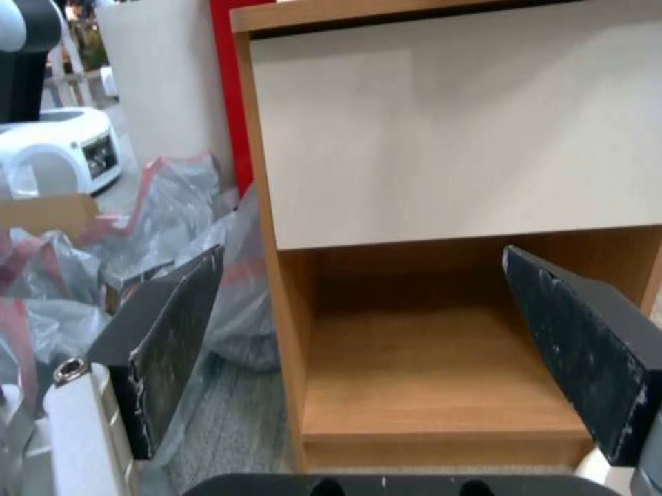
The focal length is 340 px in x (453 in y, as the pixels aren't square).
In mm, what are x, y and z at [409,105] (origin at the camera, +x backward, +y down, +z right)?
(-281, -90, 65)

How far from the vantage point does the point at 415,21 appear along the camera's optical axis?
0.26 m

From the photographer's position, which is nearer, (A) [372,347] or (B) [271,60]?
(B) [271,60]

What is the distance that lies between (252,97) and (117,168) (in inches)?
57.18

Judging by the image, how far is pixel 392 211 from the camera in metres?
0.32

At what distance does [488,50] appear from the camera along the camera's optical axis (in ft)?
0.85

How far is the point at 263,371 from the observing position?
0.62 meters

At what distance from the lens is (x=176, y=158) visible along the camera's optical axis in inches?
34.68

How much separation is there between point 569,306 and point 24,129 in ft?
5.29

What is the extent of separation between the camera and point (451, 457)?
451mm

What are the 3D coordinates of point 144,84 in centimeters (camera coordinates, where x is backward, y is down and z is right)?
(-83.5, -31.0, -46.9)

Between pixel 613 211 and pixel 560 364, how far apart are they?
0.30 meters

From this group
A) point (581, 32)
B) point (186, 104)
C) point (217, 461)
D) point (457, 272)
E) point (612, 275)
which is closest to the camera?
point (581, 32)

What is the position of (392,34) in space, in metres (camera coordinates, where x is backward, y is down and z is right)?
(-0.259, -0.125, 0.047)

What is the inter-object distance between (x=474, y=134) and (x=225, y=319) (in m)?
0.42

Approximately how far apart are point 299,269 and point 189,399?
26.1 centimetres

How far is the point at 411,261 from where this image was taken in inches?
26.58

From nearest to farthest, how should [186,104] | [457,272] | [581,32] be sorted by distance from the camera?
1. [581,32]
2. [457,272]
3. [186,104]

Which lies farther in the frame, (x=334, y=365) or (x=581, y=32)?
(x=334, y=365)

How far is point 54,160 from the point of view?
1.17 meters

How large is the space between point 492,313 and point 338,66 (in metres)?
0.45

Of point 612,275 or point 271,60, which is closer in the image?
point 271,60

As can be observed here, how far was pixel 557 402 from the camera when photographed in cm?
44.0
